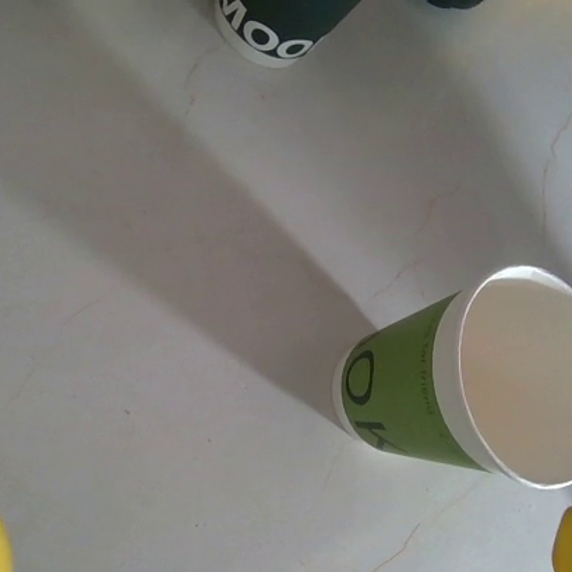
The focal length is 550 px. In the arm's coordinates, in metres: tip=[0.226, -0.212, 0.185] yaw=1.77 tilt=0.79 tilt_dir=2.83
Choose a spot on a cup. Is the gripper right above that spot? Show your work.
Cup: at (491, 380)
Where the gripper would land: (112, 492)
Error right in the picture ≈ 0.169 m
Error up in the picture ≈ 0.050 m
Picture right, in the arm's axes = (cos(yaw), sin(yaw)) = (cos(1.77), sin(1.77)) = (-0.198, 0.980)
Picture up, in the arm's axes = (-sin(yaw), cos(yaw)) = (-0.980, -0.198)
Move = error right × picture right + error up × picture up = 0.169 × (-0.198, 0.980) + 0.050 × (-0.980, -0.198) = (-0.082, 0.156) m
Goal = tip + move = (0.226, -0.212) + (-0.082, 0.156) = (0.144, -0.056) m
Distance to move = √((-0.082)² + 0.156²) = 0.176 m
Lined up (within 0.02 m)? 0.176 ≥ 0.02, so no
